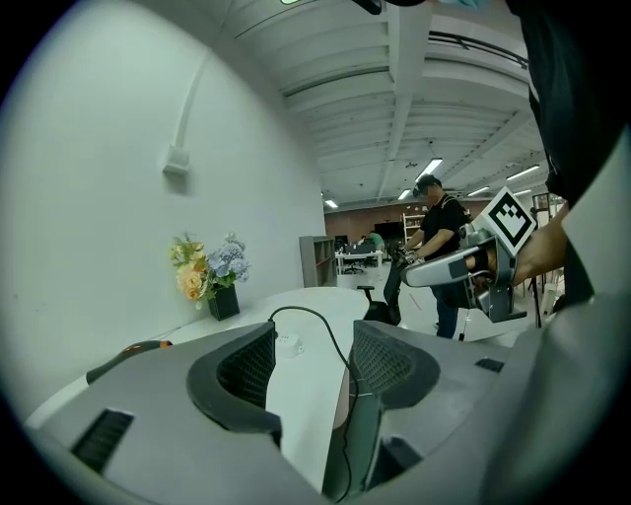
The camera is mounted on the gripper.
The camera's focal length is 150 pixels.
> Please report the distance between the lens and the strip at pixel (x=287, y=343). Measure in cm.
Around 30.6cm
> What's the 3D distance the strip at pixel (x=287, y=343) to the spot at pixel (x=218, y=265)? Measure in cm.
Around 28.6cm
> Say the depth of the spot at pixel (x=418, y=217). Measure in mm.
Around 4228mm
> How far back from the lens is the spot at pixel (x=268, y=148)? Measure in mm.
Around 964mm
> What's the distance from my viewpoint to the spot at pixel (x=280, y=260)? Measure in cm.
Around 105.8cm
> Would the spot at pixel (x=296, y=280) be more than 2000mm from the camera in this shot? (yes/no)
No
